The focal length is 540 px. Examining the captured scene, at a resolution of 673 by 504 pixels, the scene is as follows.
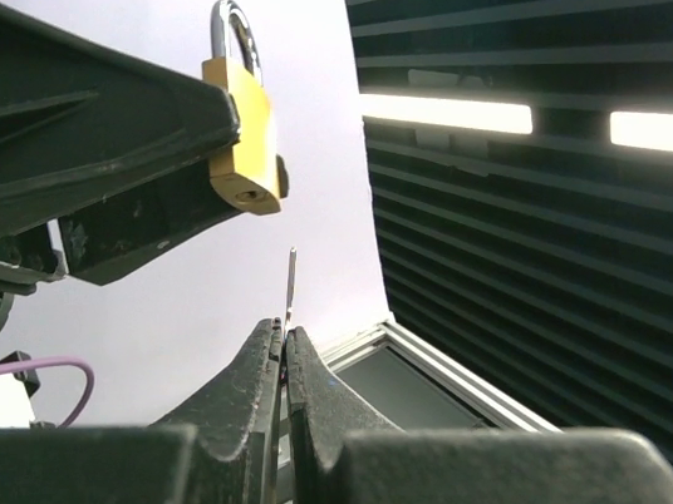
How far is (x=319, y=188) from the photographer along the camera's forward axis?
815mm

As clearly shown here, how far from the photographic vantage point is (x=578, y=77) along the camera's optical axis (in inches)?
90.06

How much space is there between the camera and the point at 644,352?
2663 millimetres

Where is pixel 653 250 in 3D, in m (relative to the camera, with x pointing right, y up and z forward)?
(1.329, 0.006, 2.391)

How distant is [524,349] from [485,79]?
5.214 feet

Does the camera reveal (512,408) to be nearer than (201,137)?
No

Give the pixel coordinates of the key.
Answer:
(291, 283)

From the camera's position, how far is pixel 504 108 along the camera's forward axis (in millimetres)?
2463

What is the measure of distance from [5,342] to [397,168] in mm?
2860

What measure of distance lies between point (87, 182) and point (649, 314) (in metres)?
2.872

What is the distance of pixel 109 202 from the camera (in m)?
0.169

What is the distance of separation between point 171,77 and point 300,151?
0.663 metres

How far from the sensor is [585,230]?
2596 millimetres

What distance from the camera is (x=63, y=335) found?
27.64 inches

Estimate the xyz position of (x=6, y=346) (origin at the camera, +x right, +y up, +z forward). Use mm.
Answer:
(-436, -125, 676)

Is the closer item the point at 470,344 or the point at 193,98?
the point at 193,98

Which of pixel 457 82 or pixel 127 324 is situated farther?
pixel 457 82

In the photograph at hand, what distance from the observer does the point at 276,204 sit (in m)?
0.153
